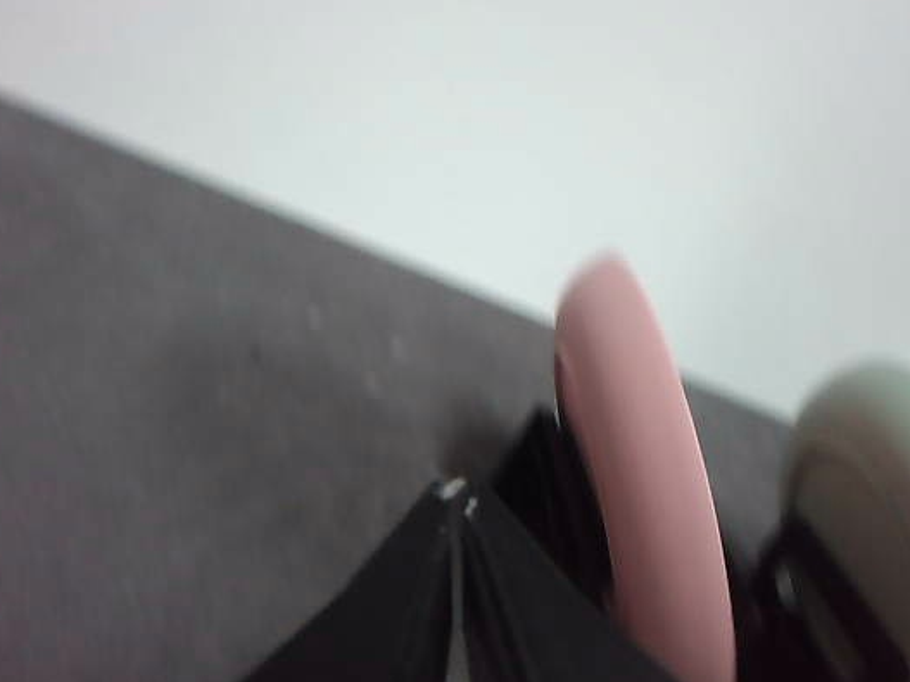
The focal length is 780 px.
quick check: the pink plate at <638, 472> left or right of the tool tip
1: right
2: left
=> 1
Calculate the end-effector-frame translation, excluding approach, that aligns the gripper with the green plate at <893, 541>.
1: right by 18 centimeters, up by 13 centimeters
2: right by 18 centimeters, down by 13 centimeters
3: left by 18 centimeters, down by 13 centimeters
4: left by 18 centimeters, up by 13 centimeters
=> 2
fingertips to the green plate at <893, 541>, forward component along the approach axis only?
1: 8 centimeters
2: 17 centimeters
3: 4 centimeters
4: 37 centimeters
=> 2
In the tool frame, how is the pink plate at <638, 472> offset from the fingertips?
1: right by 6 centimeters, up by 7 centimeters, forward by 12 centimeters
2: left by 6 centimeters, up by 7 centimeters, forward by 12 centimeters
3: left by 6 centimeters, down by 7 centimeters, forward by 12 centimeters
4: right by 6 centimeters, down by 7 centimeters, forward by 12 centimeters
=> 4
